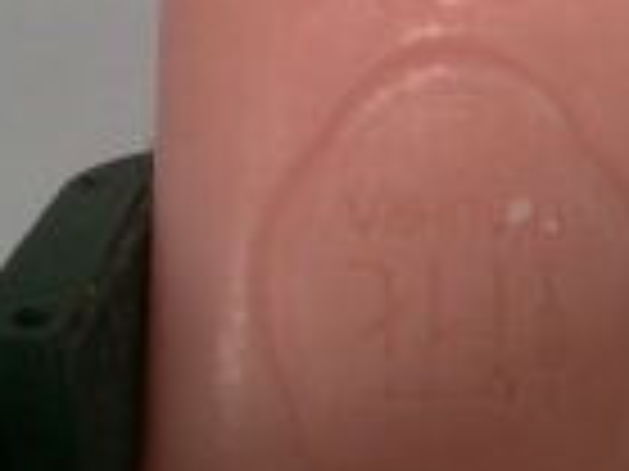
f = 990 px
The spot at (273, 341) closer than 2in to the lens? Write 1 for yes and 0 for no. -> 0
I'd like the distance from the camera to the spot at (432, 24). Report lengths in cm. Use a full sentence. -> From where the picture was taken, the spot at (432, 24) is about 8.0cm away.
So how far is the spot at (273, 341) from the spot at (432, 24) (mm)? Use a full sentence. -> The spot at (273, 341) and the spot at (432, 24) are 29mm apart.
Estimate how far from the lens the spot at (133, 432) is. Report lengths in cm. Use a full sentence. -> The camera sees the spot at (133, 432) at a depth of 8.1cm.
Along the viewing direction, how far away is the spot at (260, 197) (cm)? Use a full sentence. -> The spot at (260, 197) sits 7.9cm from the camera.
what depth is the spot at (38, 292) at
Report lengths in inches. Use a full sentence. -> From the lens, the spot at (38, 292) is about 2.9in away.
